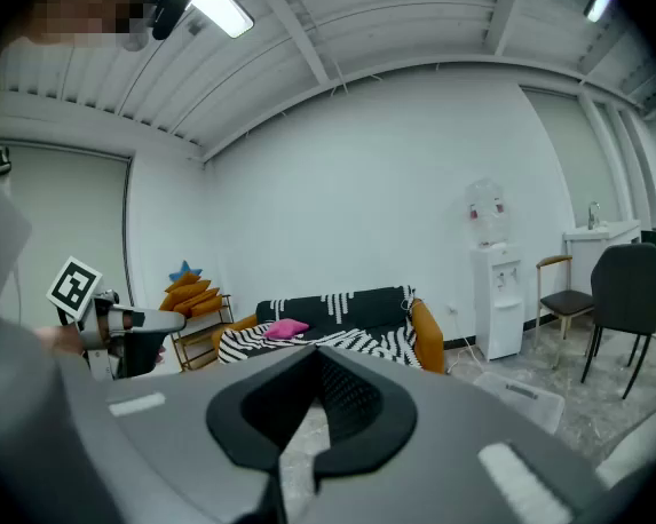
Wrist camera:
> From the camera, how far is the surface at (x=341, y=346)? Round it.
1.0 metres.
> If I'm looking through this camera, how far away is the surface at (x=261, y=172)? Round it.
1.7 metres.
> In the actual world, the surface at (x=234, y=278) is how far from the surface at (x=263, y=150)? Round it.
1.6 metres.
